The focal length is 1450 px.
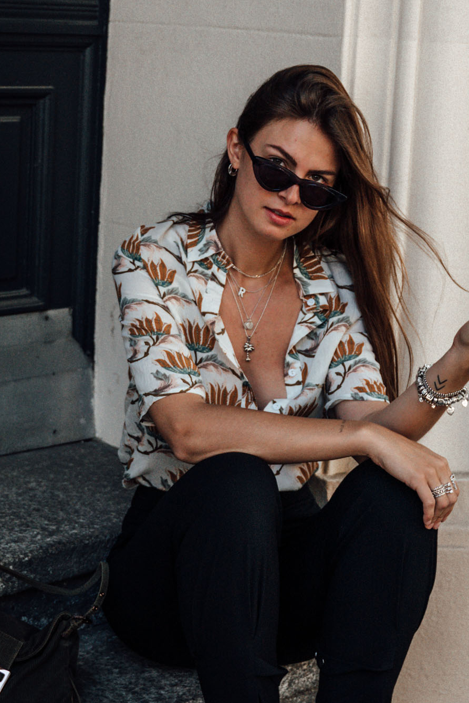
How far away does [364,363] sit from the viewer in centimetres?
313

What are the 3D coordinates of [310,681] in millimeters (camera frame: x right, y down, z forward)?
(176, 762, 3311)

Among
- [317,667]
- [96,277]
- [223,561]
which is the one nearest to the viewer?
[223,561]

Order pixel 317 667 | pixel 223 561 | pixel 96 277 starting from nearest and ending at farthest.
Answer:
pixel 223 561 < pixel 317 667 < pixel 96 277

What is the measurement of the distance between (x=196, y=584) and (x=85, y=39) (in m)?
1.69

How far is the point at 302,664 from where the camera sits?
10.8ft

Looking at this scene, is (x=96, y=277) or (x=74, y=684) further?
(x=96, y=277)

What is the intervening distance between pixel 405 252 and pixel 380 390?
0.38 m

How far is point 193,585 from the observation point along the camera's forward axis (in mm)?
2630

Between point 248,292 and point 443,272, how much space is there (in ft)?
1.60

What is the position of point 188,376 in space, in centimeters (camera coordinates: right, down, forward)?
(-9, 5, 289)

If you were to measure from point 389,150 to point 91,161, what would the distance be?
36.3 inches

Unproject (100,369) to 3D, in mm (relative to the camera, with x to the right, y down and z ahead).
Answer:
(-359, 48, 3875)

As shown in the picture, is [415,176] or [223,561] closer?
[223,561]

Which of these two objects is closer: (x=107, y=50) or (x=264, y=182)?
(x=264, y=182)

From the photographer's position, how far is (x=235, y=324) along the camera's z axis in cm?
311

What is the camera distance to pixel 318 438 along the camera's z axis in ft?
9.26

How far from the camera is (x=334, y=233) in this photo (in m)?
3.23

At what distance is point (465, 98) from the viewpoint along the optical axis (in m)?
3.26

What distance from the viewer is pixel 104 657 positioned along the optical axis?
3192 mm

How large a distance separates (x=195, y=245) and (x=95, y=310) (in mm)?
861

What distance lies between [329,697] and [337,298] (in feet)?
2.96

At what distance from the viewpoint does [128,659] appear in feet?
10.5
